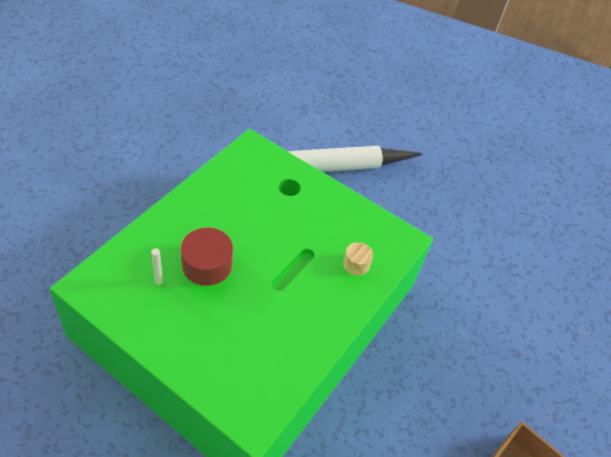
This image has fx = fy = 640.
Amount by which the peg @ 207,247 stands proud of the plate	17 mm
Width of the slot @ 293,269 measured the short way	9 mm
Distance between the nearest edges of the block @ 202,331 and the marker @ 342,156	12 mm
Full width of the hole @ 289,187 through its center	15 mm
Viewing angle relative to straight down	39°
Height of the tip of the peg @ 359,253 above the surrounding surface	12 mm
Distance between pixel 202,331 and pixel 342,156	207 mm
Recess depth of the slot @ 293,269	5 mm
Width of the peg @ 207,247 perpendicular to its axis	30 mm
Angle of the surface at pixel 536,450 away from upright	0°
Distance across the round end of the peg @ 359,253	16 mm
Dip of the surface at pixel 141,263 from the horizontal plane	0°
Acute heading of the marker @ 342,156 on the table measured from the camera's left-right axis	11°
